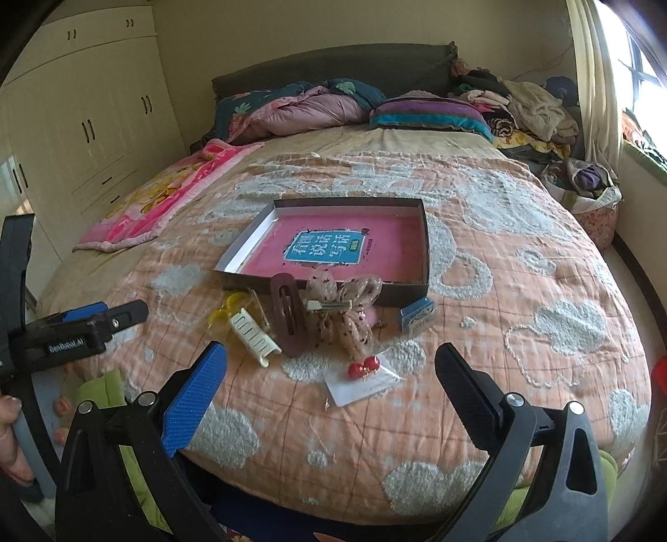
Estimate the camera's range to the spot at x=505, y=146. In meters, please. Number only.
1.173

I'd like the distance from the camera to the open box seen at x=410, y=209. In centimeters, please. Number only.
44.6

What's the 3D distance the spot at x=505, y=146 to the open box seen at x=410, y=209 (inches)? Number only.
53.6

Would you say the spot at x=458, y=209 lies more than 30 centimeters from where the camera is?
yes

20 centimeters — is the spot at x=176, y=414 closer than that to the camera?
yes

